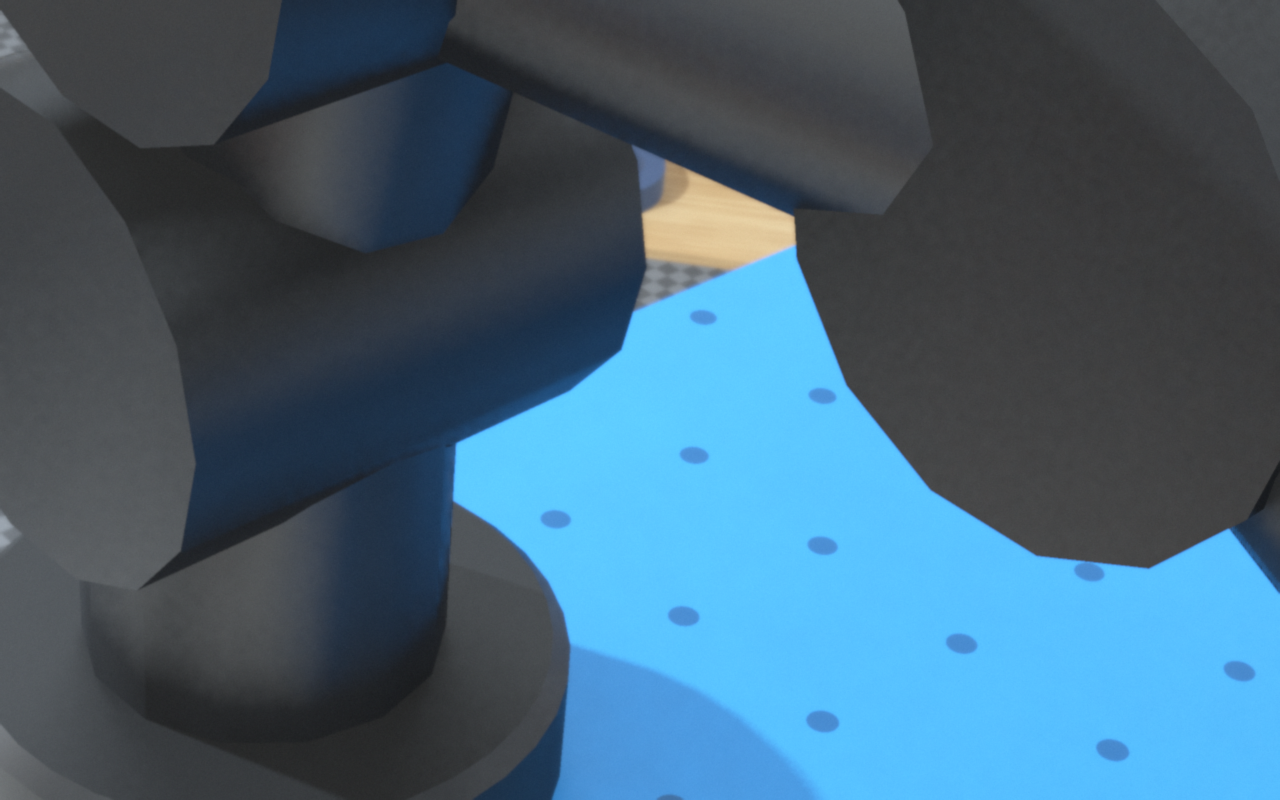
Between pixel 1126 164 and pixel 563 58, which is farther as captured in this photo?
pixel 563 58

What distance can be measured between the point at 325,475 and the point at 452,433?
3.7cm

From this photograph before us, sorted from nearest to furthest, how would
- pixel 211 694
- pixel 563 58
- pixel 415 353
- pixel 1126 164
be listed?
1. pixel 1126 164
2. pixel 563 58
3. pixel 415 353
4. pixel 211 694

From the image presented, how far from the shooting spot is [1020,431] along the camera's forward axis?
1.389 ft

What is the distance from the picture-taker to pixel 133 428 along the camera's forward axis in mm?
482

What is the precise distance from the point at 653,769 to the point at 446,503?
3.52 inches

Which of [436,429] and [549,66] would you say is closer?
[549,66]

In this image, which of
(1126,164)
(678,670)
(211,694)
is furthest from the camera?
(678,670)

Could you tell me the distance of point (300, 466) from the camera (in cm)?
49.4

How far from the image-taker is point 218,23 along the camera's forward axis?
418 mm

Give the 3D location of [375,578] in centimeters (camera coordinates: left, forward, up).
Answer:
(5.2, 54.0, -3.5)

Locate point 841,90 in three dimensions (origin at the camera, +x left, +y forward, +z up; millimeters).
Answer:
(-30, 417, 47)

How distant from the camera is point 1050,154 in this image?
399 mm

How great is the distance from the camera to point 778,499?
697 mm

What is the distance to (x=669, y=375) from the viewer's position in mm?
739

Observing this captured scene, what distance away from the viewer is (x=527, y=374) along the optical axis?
530mm

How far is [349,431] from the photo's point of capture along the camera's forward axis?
0.498 meters

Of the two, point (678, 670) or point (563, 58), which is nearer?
point (563, 58)

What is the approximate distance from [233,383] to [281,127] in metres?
0.045

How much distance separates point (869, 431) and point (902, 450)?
28.2 centimetres

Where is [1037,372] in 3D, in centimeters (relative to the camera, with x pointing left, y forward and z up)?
(-6.0, 41.6, 0.4)

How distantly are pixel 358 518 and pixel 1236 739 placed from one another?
0.737 feet

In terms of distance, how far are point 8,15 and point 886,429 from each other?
0.162m
